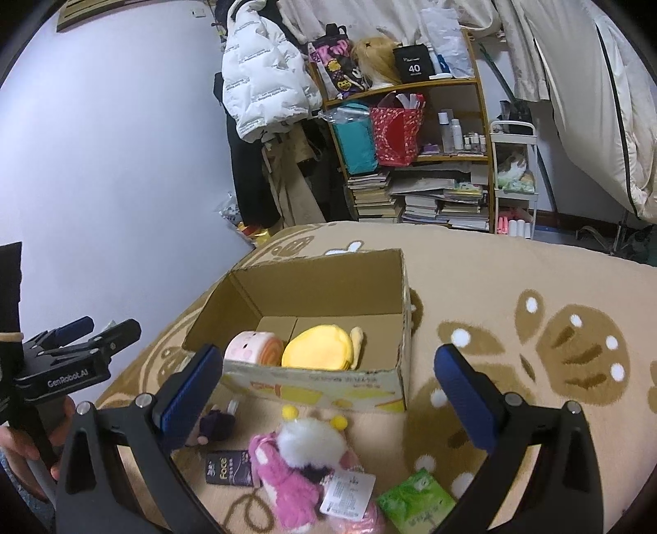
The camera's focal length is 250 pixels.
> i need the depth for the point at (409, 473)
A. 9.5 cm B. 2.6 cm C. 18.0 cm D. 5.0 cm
C. 18.0 cm
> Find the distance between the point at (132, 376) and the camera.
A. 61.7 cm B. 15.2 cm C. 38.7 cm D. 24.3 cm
C. 38.7 cm
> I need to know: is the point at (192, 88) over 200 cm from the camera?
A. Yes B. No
B. No
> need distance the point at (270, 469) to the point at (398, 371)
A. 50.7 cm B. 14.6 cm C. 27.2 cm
B. 14.6 cm
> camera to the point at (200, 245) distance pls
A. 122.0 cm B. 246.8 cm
A. 122.0 cm
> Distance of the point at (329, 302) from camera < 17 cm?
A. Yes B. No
B. No
